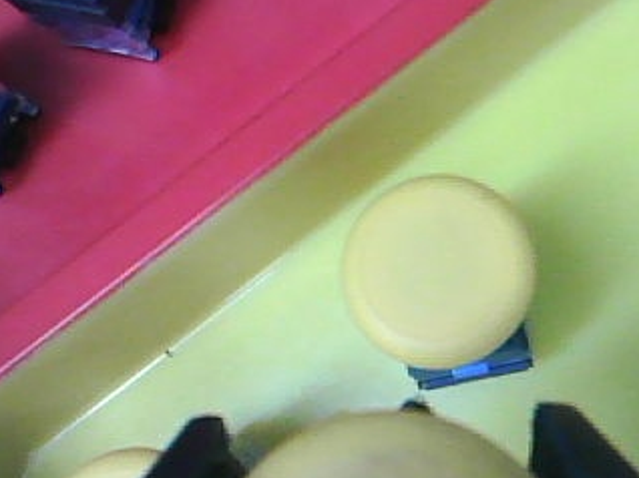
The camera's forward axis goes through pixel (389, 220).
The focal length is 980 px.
> where is the yellow button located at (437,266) relative to the camera? answer as x, y, z in centimeters, using x right, y down, z forward.
(0.9, 0.9, 19.1)
